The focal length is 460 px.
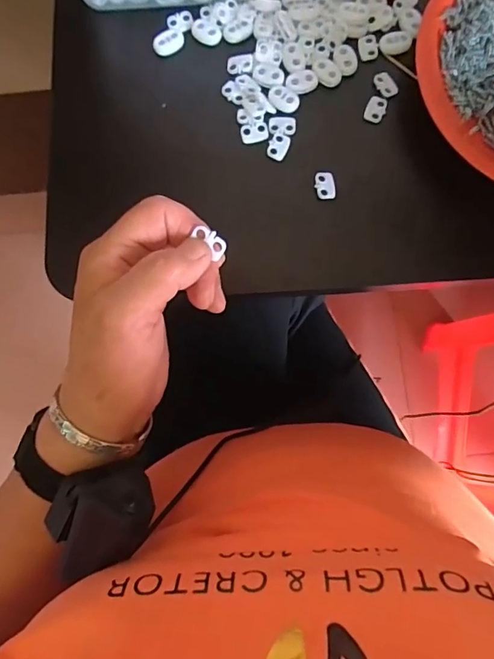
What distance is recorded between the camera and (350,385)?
1.620 feet

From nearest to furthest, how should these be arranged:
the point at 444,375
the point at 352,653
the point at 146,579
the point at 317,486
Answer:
1. the point at 352,653
2. the point at 146,579
3. the point at 317,486
4. the point at 444,375

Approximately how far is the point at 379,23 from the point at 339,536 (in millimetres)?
340

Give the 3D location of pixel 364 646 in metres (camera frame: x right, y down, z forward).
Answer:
(0.043, 0.117, 0.171)

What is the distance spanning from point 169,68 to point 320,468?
314 mm

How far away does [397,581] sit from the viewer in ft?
0.63

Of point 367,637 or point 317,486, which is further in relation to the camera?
point 317,486

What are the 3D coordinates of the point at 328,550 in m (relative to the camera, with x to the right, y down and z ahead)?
(0.038, 0.104, 0.217)

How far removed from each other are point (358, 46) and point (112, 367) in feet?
0.94

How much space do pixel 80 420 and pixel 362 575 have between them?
0.15 metres

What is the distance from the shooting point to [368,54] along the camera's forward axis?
32.8cm

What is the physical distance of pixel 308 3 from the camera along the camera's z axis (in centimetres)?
33.0

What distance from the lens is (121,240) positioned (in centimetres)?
22.1

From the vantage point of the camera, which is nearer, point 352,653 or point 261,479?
point 352,653

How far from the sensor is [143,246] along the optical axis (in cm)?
22.6

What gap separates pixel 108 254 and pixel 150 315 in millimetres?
38

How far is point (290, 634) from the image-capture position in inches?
6.92

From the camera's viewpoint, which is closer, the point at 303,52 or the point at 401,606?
the point at 401,606

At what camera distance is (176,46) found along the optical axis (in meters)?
0.33

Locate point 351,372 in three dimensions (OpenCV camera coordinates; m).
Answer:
(0.113, 0.046, 0.500)

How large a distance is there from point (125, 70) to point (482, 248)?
1.055ft

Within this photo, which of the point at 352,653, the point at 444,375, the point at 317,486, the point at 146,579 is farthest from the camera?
the point at 444,375

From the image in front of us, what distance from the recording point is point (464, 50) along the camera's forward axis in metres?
0.31
